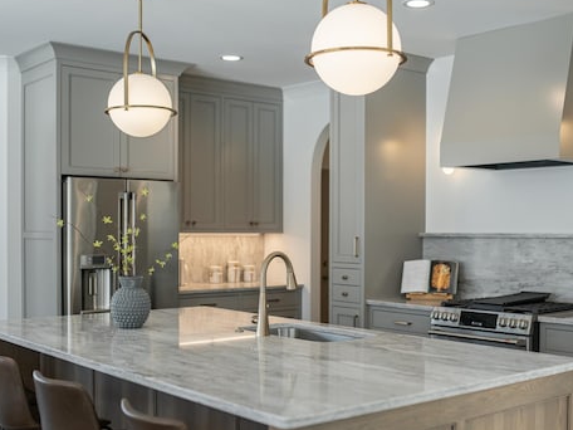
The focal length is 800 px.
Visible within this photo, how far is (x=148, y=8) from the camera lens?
4665mm

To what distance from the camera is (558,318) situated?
4.44m

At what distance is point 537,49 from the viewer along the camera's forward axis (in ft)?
15.9

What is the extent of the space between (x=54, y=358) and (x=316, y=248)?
3.21 m

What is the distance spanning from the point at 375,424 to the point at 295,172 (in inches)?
203

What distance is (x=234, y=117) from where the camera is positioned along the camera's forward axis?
7.07 meters

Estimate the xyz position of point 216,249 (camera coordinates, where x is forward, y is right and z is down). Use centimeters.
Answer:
(721, -63, 31)

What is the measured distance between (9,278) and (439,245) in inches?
128

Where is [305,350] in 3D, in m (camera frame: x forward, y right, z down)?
(3.08, 0.08, 0.53)

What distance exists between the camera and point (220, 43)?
5.52 metres

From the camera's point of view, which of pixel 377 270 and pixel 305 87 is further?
pixel 305 87

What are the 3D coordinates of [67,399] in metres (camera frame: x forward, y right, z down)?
(2.69, -0.74, 0.62)

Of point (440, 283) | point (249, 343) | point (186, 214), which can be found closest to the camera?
point (249, 343)

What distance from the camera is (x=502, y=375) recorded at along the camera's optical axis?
254cm

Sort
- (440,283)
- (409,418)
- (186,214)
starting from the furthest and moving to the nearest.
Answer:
1. (186,214)
2. (440,283)
3. (409,418)

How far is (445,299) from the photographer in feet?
18.1

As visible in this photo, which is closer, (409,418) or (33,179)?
(409,418)

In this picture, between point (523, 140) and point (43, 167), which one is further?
point (43, 167)

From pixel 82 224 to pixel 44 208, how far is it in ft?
1.18

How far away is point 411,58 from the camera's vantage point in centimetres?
585

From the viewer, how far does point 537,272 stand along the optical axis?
5225 millimetres

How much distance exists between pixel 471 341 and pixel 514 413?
220 centimetres

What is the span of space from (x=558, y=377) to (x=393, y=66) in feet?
4.02
